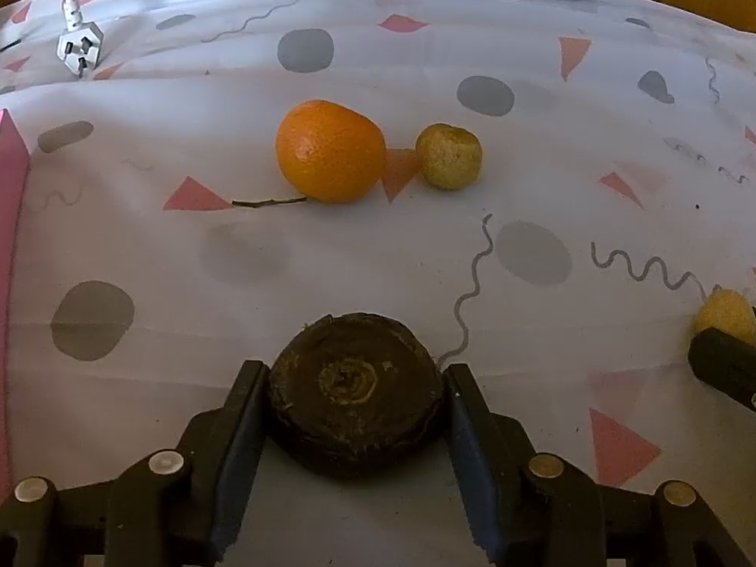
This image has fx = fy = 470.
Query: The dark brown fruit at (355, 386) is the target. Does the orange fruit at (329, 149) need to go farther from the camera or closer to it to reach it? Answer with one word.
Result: Closer.
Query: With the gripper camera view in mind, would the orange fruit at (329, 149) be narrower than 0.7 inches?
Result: No.
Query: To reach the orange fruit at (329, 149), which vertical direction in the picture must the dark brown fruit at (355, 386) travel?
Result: Up.
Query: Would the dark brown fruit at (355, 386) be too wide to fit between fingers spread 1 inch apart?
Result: Yes.
